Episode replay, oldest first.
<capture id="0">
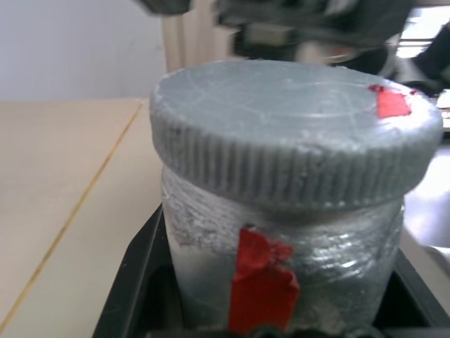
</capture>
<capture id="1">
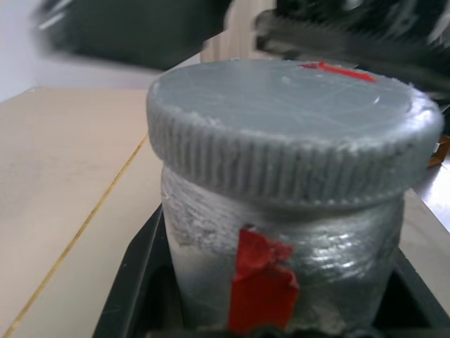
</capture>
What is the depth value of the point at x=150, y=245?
2.6 inches
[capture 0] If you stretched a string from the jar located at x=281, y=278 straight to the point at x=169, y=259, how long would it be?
1.0 inches
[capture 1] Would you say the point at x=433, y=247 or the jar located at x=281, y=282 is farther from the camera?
The point at x=433, y=247
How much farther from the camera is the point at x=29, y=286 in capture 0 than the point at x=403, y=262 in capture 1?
7.0 inches
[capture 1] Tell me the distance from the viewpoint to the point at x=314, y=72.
2.8 inches
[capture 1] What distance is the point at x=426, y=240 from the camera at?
11.2 inches
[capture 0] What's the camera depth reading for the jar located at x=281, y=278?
2.3 inches
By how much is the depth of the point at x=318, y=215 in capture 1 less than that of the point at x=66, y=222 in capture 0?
10.0 inches
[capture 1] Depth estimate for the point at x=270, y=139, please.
2.1 inches
